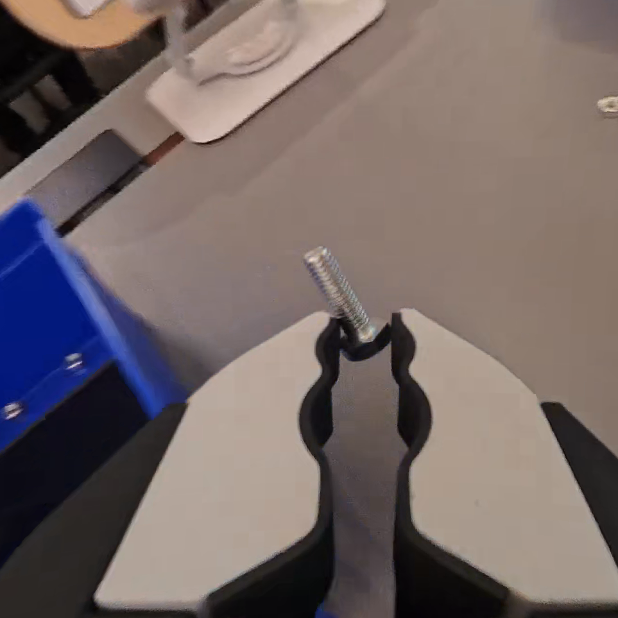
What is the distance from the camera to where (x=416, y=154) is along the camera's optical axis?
15.04 inches

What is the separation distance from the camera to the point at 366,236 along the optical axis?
0.36m

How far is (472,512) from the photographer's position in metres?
0.07

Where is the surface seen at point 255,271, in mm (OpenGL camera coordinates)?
(-34, 25, -382)

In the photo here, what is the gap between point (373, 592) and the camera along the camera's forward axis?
227mm

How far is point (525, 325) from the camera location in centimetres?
27.0

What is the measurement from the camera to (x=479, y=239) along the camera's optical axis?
1.034ft

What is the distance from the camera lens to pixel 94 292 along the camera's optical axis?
26.9cm

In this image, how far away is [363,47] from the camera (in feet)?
1.60

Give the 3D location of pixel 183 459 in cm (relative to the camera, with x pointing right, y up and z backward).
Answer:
(-1.9, -2.4, -8.4)

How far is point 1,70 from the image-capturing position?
1.68 m
